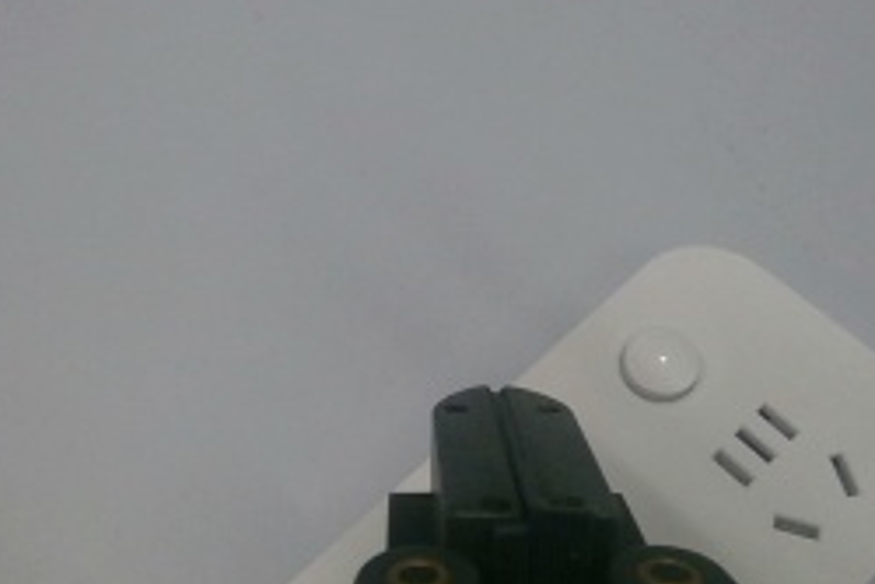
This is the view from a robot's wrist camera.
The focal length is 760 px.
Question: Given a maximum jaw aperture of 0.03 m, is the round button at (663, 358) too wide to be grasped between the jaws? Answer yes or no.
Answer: no

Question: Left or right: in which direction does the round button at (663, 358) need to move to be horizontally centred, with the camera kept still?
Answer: left

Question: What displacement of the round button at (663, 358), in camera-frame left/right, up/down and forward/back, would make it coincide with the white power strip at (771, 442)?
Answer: right by 0.018 m, down by 0.015 m, back by 0.006 m

